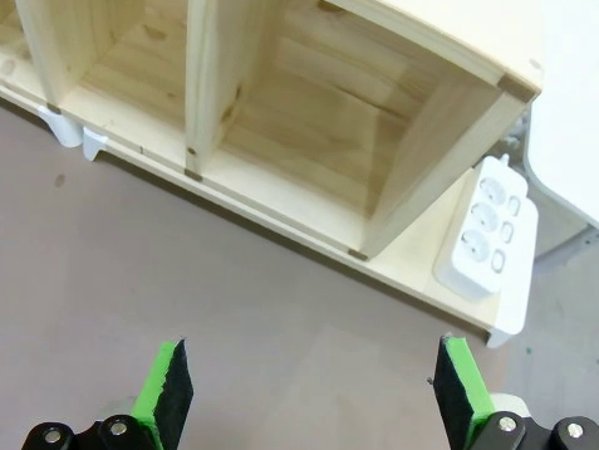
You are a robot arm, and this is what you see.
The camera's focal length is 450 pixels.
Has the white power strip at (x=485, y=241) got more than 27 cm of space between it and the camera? Yep
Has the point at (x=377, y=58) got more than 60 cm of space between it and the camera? Nope
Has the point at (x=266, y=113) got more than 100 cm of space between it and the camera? Nope
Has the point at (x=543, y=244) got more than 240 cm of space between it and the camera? Nope
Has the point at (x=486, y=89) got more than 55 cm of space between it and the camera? Nope
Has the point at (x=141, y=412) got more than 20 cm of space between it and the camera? Nope
